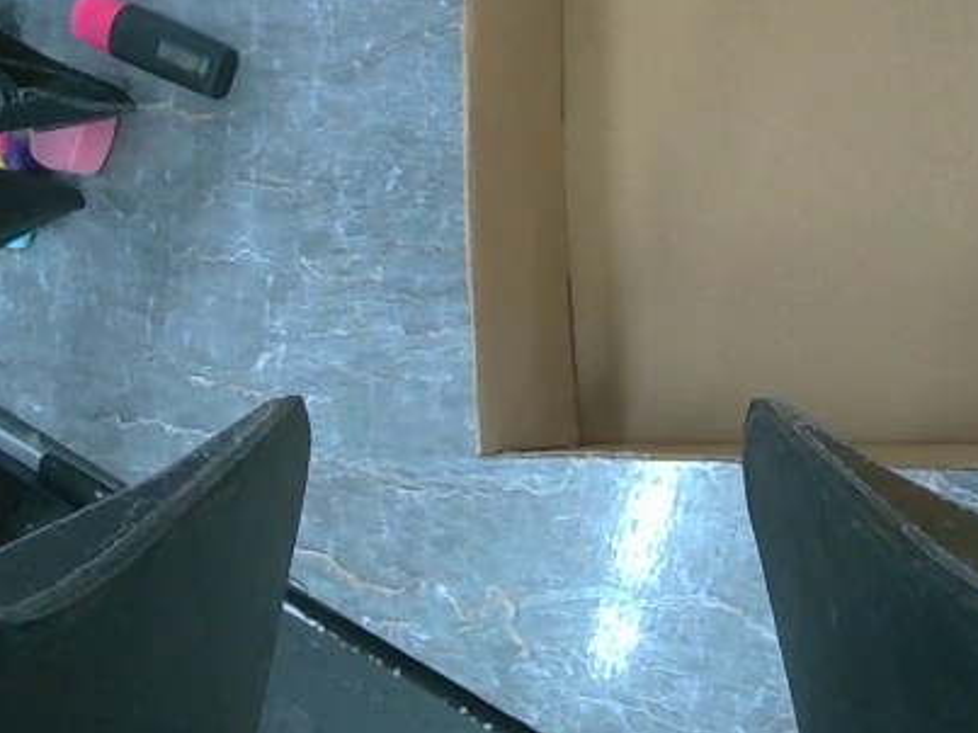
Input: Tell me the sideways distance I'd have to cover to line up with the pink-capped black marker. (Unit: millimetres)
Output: 199 millimetres left, more or less.
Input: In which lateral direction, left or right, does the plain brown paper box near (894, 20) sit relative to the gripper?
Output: Right, judging by the image.
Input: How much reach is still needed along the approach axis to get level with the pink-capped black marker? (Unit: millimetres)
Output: 311 millimetres forward.
